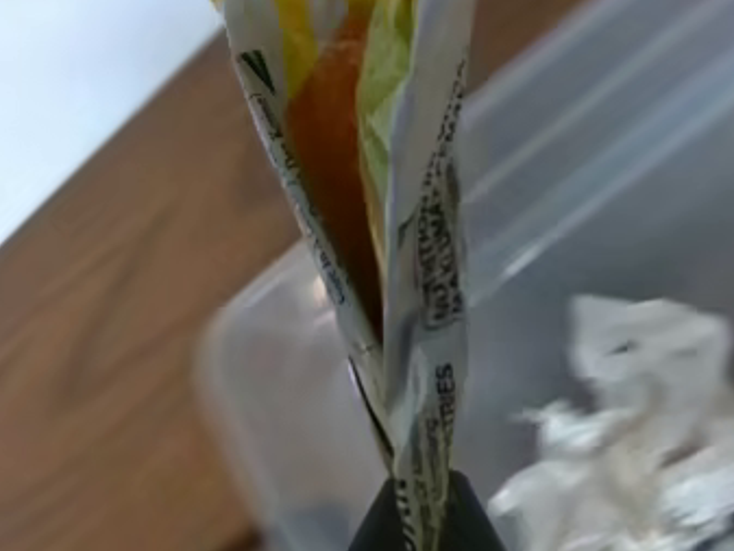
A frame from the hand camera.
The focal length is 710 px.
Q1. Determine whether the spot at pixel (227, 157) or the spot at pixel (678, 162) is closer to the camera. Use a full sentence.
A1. Measured from the camera, the closer of the spot at pixel (227, 157) and the spot at pixel (678, 162) is the spot at pixel (678, 162).

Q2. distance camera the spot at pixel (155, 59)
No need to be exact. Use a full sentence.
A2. The spot at pixel (155, 59) is at a depth of 377 mm.

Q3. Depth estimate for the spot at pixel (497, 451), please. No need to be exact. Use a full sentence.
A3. The distance from the camera to the spot at pixel (497, 451) is 257 mm.

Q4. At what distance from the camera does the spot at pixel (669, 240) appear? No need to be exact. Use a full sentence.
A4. Measured from the camera, the spot at pixel (669, 240) is 257 mm away.

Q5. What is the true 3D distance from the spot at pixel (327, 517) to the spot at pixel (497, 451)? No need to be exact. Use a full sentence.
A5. The real-world distance between the spot at pixel (327, 517) and the spot at pixel (497, 451) is approximately 77 mm.

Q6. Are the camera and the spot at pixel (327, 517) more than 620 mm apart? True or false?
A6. False.

